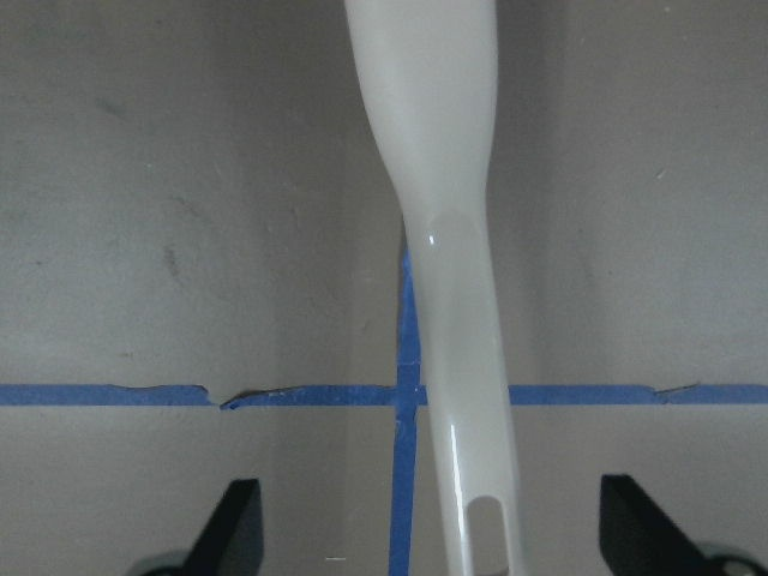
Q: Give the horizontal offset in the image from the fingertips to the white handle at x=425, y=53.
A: left by 2mm
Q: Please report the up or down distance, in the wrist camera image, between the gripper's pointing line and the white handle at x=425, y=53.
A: up by 122mm
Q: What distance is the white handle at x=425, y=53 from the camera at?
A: 147mm
